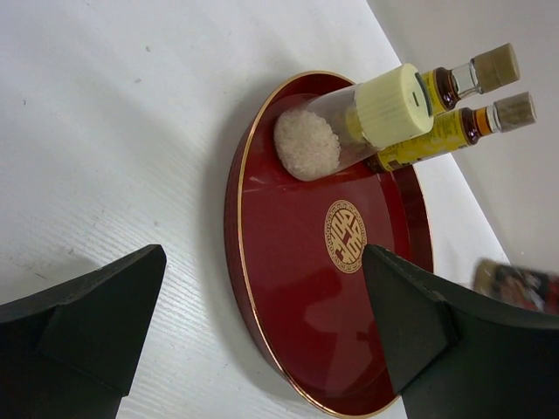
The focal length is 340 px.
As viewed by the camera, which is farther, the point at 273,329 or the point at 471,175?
the point at 471,175

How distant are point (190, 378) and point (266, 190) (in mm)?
137

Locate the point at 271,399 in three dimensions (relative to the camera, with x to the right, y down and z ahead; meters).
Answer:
(-0.001, 0.130, 0.237)

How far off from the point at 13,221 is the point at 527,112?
1.184 ft

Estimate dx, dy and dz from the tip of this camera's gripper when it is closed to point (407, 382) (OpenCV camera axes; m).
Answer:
(0.045, 0.034, -0.049)

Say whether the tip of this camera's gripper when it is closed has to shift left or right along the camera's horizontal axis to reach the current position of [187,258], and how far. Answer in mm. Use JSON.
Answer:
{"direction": "left", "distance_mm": 48}

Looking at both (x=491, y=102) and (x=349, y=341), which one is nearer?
(x=349, y=341)

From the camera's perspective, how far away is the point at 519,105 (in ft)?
0.923

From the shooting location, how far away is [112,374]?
10.6 cm

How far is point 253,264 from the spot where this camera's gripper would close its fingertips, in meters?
0.093

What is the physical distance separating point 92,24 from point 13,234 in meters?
0.123

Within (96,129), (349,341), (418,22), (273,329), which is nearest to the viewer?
(96,129)

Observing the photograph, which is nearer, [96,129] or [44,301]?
[44,301]

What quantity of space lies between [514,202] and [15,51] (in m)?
0.803

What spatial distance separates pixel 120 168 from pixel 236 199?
68mm

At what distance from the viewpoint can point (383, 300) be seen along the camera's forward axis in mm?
123

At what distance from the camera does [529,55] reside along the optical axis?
0.466 metres

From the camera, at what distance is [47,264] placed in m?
0.157

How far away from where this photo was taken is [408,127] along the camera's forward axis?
21.1 cm

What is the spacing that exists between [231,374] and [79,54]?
0.682ft

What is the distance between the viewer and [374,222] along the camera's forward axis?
1.216 feet

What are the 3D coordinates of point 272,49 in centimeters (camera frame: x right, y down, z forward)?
(-0.1, -14.6, 29.9)

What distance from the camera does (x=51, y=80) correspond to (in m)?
0.171

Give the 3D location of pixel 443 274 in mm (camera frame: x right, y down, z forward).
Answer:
(251, 89, 498)

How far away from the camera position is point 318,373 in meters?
0.269

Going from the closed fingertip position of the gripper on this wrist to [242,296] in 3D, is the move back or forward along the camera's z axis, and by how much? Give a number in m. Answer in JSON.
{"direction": "forward", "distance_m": 0.064}

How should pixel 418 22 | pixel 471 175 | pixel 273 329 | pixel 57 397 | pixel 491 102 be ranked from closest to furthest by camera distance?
pixel 57 397 → pixel 273 329 → pixel 418 22 → pixel 491 102 → pixel 471 175
